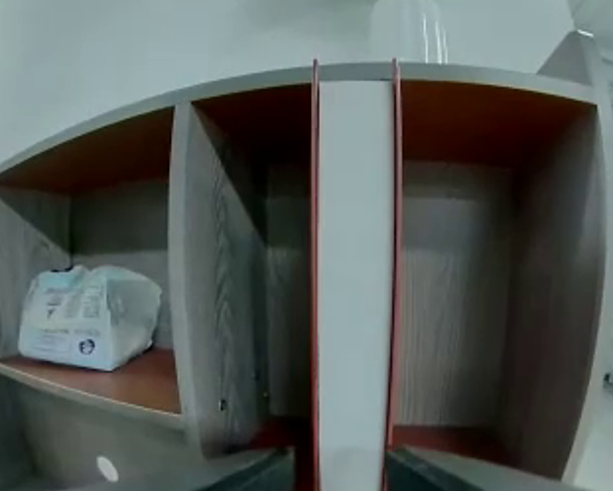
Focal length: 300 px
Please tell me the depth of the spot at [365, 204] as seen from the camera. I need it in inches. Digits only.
5
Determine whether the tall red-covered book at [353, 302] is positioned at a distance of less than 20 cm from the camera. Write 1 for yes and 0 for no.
1
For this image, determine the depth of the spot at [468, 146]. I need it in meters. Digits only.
0.22
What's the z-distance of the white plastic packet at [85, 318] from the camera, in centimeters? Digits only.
25
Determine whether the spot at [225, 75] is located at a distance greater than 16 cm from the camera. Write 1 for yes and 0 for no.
1
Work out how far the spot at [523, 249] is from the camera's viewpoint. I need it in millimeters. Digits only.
218
